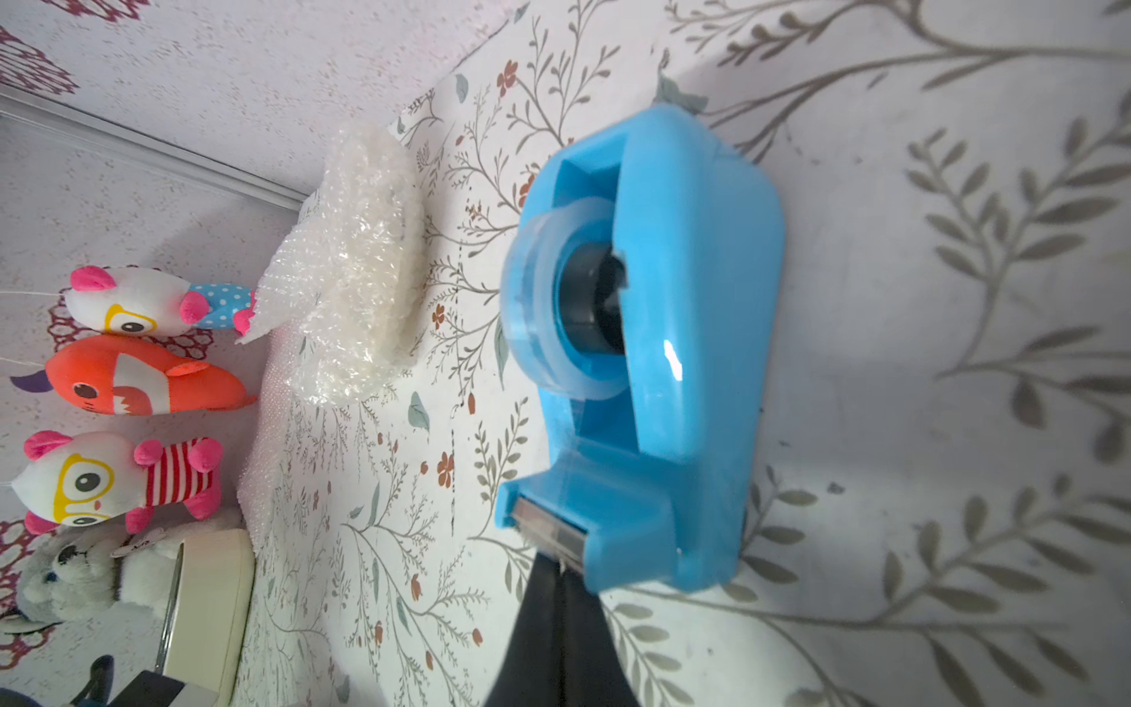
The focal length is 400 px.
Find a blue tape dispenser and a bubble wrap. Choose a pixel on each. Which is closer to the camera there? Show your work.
Blue tape dispenser: pixel (642, 268), depth ≈ 7.8 cm
Bubble wrap: pixel (343, 278), depth ≈ 23.2 cm
Depths: 7.8 < 23.2
Answer: blue tape dispenser
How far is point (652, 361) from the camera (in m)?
0.08
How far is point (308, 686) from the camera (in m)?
0.30
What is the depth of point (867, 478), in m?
0.08
